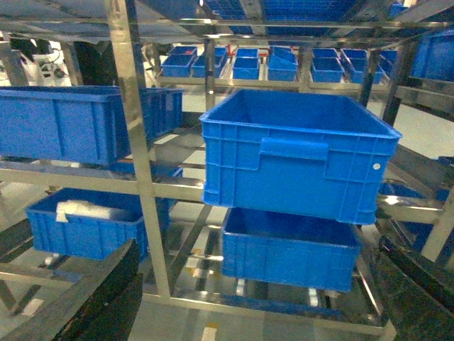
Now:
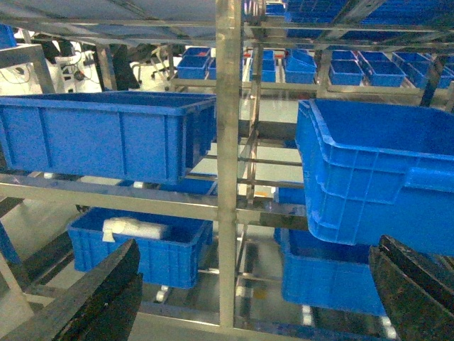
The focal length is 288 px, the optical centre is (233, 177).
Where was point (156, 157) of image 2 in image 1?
[88, 139]
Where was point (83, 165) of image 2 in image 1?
[26, 148]
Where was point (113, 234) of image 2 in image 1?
[66, 215]
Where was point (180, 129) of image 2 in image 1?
[108, 115]
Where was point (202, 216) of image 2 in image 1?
[127, 190]
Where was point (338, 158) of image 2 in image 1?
[208, 131]
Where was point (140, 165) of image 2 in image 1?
[74, 147]
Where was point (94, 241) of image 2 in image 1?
[50, 222]
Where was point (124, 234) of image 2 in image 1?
[76, 214]
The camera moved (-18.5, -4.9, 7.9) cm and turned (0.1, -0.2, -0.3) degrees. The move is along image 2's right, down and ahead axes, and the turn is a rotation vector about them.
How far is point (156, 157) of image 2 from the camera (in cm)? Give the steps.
Same point in image 1: (88, 139)
Lens distortion: small
With the camera's turn undone = (88, 139) rotated by (-0.1, 0.2, 0.3) degrees = (89, 139)
Disparity in x = 89 - 156 = -67 px
Pixels from centre = 89 - 233 = -144 px
Depth = (focal length * move right - pixels from centre * move ahead) / disparity = (288 * (-18.5) - (-144) * 7.9) / (-67) = (-5328 - (-1137.6)) / (-67) = -4190.4 / (-67) = 62.5 cm
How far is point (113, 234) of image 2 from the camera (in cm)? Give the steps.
Same point in image 1: (66, 215)
Lens distortion: small
With the camera's turn undone = (66, 215) rotated by (-0.1, 0.2, 0.3) degrees = (67, 215)
Disparity in x = 67 - 113 = -46 px
Pixels from centre = 67 - 233 = -166 px
Depth = (focal length * move right - pixels from centre * move ahead) / disparity = (288 * (-18.5) - (-166) * 7.9) / (-46) = (-5328 - (-1311.4)) / (-46) = -4016.6 / (-46) = 87.3 cm
